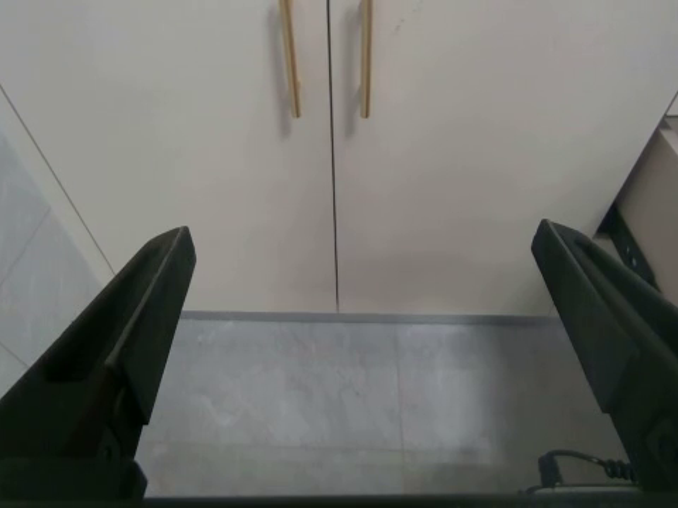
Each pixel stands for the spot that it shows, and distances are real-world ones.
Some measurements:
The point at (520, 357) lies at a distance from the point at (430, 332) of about 18 cm.
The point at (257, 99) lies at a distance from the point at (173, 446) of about 61 cm.
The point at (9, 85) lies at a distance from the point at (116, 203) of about 19 cm.
